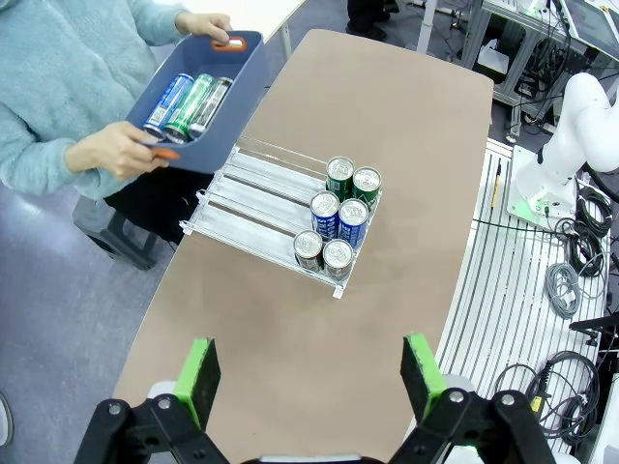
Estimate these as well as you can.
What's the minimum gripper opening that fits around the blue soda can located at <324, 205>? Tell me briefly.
Around 45 mm across.
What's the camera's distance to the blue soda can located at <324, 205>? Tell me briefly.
603 mm or so.
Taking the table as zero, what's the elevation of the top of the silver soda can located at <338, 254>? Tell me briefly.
Its top is 129 mm up.
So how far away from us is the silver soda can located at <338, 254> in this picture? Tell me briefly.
It's 589 mm away.
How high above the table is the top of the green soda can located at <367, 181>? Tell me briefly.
It reaches 146 mm.
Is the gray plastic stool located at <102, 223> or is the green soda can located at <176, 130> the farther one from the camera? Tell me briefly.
The gray plastic stool, it's more distant.
